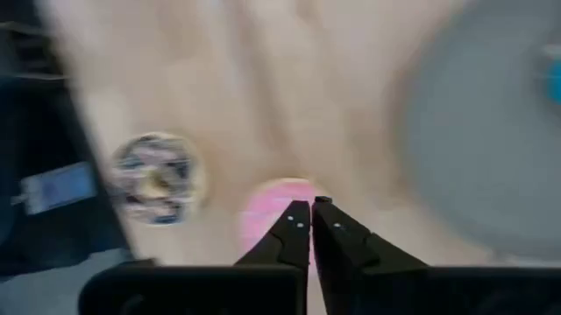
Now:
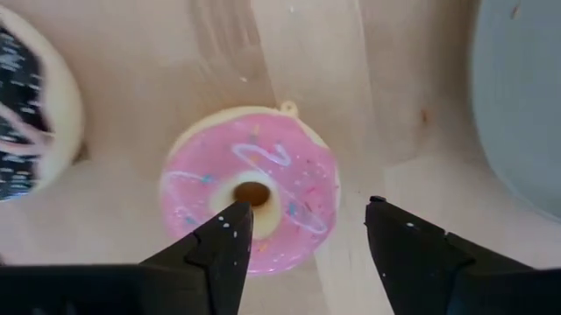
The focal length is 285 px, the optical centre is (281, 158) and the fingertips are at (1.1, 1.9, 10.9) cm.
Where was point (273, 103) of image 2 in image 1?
[300, 176]
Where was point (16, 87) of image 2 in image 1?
[185, 172]
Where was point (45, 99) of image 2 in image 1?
[195, 176]
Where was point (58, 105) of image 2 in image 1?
[199, 178]
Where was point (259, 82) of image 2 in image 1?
[293, 164]
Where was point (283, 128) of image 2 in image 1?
[305, 188]
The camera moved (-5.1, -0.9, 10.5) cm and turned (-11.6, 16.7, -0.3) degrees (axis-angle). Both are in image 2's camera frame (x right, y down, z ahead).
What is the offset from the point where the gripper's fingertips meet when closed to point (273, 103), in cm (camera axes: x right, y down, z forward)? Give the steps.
In image 1: (300, 176)
Lens distortion: small
Without the rotation = (300, 176) rotated by (11.6, -16.7, 0.3) degrees = (215, 117)
Disparity in x = 215 - 273 = -58 px
Pixels from centre = 215 - 281 = -66 px
Depth = (focal length × move right - pixels from centre × move ahead) / disparity = (285 × (-5.1) - (-66) × 10.5) / (-58) = (-1453.5 - (-693)) / (-58) = -760.5 / (-58) = 13.1 cm
Right of the camera = (x - centre x) × depth / focal length = (273 - 281) × 13.1 / 285 = -0.4 cm
Down from the camera = (y - centre y) × depth / focal length = (103 - 158) × 13.1 / 285 = -2.5 cm
Offset = (right, down, depth) - fingertips = (-0.4, -2.5, 13.1) - (1.1, 1.9, 10.9) = (-1.5, -4.4, 2.2) cm
Between the fingers? no
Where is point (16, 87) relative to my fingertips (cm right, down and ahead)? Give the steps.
In image 1: (185, 172)
Lens distortion: small
Without the rotation = (185, 172) rotated by (11.6, -16.7, 0.3) degrees = (77, 110)
Disparity in x = 77 - 16 = 61 px
Pixels from centre = 77 - 281 = -204 px
Depth = (focal length × move right - pixels from centre × move ahead) / disparity = (285 × (-5.1) - (-204) × 10.5) / 61 = (-1453.5 - (-2142)) / 61 = 688.5 / 61 = 11.3 cm
Right of the camera ≈ -10.7 cm
Down from the camera ≈ -2.8 cm
Offset = (right, down, depth) - fingertips = (-10.7, -2.8, 11.3) - (1.1, 1.9, 10.9) = (-11.8, -4.7, 0.4) cm
Between the fingers? no
